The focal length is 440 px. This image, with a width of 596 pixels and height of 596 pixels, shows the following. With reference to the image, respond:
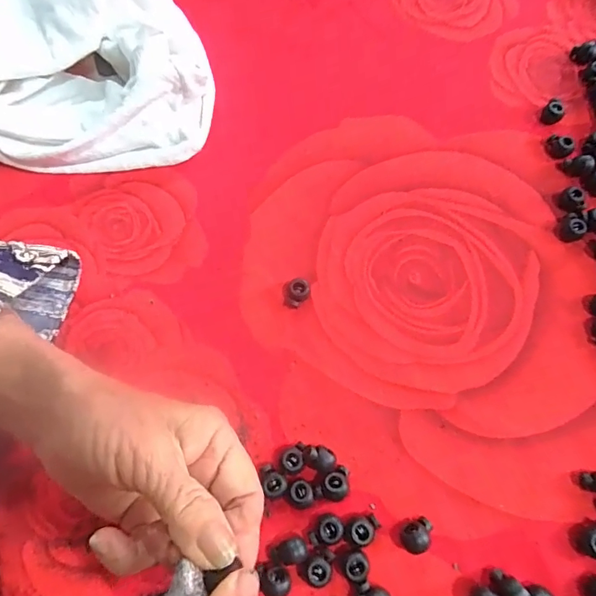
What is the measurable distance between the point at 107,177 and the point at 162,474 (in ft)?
0.74

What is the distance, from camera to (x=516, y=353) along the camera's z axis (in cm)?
28.5

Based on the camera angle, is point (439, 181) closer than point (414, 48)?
Yes

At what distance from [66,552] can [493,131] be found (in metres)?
0.40

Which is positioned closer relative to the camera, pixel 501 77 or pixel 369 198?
pixel 369 198

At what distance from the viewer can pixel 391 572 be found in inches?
9.46

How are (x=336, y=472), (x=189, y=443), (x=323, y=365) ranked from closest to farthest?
(x=189, y=443)
(x=336, y=472)
(x=323, y=365)

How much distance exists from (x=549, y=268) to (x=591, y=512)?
0.500ft

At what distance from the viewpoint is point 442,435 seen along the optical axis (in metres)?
0.27

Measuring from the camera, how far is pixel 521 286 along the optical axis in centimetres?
30.1

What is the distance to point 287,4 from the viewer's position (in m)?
0.38

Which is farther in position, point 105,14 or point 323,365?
point 105,14

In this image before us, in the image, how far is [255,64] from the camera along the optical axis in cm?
36.3

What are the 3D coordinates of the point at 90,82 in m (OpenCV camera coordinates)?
(-0.156, -0.163, 0.332)

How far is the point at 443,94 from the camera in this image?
346mm

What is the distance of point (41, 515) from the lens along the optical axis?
0.24 meters

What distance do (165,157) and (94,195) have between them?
0.188 ft

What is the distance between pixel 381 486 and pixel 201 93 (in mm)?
288

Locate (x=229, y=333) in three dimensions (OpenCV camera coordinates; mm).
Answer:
(-45, 23, 287)

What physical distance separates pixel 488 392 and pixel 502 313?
0.06 meters

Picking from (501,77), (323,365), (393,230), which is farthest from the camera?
(501,77)

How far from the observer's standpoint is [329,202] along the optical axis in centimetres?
31.9

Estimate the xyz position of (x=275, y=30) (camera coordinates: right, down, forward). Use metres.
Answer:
(-0.020, -0.228, 0.375)
